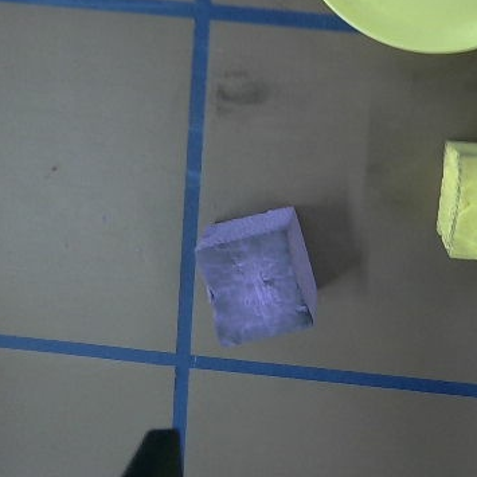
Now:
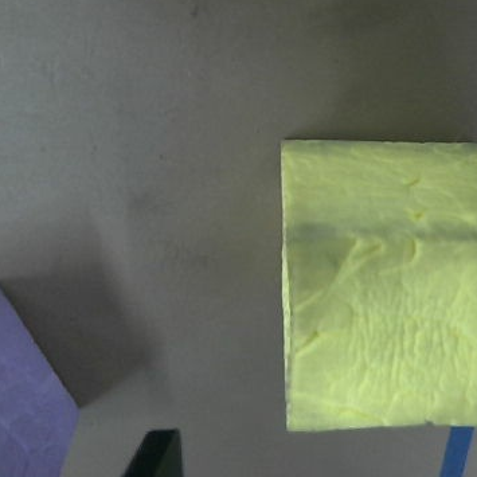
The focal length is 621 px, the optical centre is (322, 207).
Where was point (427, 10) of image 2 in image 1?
out of view
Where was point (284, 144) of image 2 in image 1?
[447, 141]
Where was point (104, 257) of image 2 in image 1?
[348, 197]
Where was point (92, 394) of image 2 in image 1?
[325, 280]
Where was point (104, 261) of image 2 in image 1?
[348, 199]
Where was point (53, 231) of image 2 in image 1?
[327, 181]
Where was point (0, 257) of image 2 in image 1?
[298, 193]
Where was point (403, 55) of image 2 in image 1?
out of view
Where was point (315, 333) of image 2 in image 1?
[468, 203]
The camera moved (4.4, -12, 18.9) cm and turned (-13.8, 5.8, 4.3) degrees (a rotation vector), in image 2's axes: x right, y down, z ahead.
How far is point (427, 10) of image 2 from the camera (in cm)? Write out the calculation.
In image 1: out of view, so can't triangulate
Depth ≈ 17.8 cm
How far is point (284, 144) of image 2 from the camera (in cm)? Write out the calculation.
In image 1: (447, 141)
Lens distortion: small
Without the rotation = (447, 141) rotated by (13.8, -5.8, -4.3) degrees = (377, -23)
Parallax in y = -23 − 144 = -167 px
Pixels from centre = -23 − 207 = -230 px
Depth = (focal length × move down − pixels from centre × move ahead) / parallax = (621 × (-12) − (-230) × 18.9) / (-167) = (-7452 − (-4347)) / (-167) = -3105 / (-167) = 18.6 cm
